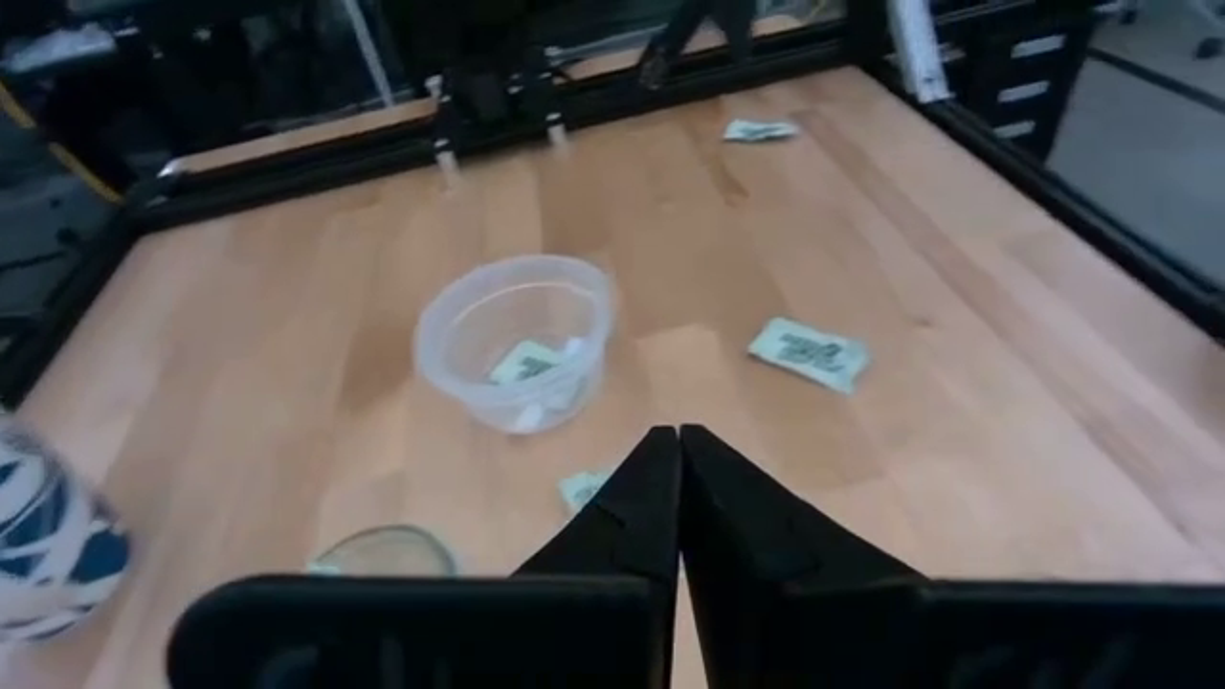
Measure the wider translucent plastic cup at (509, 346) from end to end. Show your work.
Actual size ~ 9.8 cm
Edge pixels: (494, 425), (528, 256)
Apparent size = sqrt((528 - 494)**2 + (425 - 256)**2) = 172 px
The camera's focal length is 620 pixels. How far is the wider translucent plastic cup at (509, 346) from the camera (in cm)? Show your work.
Depth = focal length * actual size / apparent size = 620 * 9.8 / 172 = 35.3 cm
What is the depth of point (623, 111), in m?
0.589
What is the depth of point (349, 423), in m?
0.361
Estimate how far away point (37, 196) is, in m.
2.702
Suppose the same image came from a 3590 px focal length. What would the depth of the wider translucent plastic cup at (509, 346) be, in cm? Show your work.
Depth = focal length * actual size / apparent size = 3590 * 9.8 / 172 = 204.5 cm
